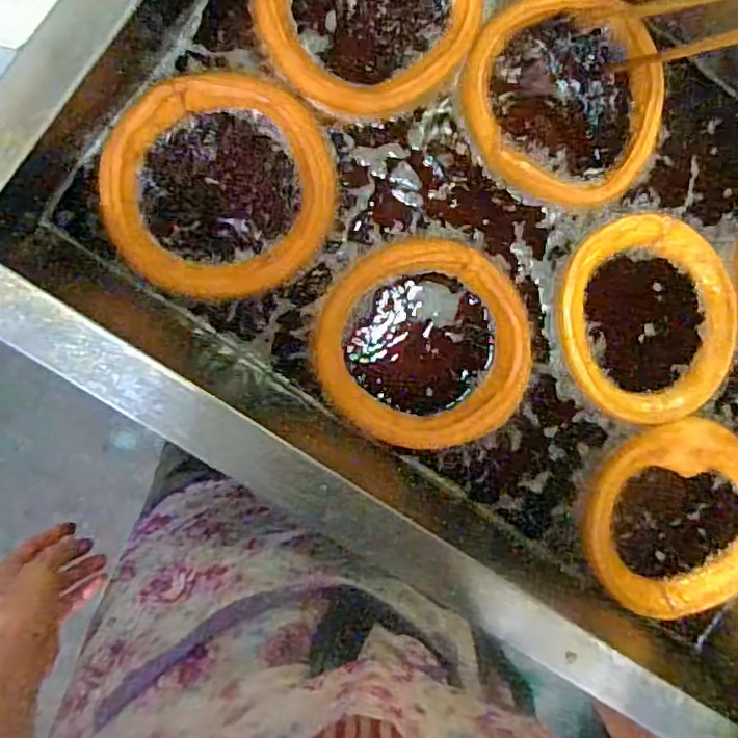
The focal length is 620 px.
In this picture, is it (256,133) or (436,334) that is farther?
(436,334)

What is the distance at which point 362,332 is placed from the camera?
1.843ft

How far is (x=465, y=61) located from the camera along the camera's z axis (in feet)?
1.661

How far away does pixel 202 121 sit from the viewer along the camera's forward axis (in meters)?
0.505

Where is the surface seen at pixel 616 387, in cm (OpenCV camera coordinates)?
(24.0, 1.2, 59.5)

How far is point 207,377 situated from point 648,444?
417mm

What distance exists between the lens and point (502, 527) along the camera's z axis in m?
0.619

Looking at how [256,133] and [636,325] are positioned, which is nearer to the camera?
[256,133]

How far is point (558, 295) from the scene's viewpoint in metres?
0.566

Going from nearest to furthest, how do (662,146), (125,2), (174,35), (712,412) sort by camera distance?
(125,2)
(174,35)
(662,146)
(712,412)

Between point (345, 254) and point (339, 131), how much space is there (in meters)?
0.108

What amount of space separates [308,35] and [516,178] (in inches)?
8.82

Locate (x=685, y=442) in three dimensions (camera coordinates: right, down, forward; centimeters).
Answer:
(30.9, 6.5, 60.7)

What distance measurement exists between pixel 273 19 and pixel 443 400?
36.6cm

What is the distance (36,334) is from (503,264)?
375mm

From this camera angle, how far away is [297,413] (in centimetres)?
57.5

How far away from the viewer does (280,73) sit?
19.64 inches

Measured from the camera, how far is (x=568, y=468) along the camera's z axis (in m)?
0.610

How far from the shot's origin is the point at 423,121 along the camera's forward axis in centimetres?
52.0

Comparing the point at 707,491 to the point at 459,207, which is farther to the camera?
the point at 707,491

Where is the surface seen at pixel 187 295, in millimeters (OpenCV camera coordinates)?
(-154, -68, 538)

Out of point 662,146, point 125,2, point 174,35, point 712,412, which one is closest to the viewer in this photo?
point 125,2

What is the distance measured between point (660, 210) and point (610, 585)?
14.44 inches
